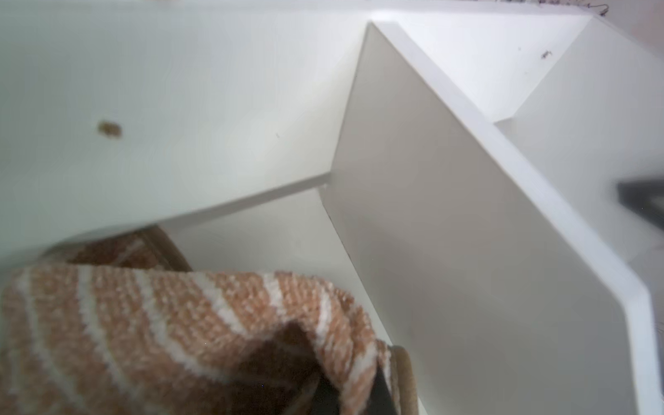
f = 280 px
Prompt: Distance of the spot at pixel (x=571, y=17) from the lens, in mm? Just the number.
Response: 163

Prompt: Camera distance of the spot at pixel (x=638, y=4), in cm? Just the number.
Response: 37.6

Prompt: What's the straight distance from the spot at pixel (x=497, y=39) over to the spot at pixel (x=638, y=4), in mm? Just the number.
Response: 479

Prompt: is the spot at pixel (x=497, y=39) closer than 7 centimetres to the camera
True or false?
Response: false

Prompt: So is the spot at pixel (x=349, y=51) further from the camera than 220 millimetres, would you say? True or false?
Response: false

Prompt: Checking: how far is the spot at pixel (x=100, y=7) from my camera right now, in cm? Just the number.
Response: 6.9

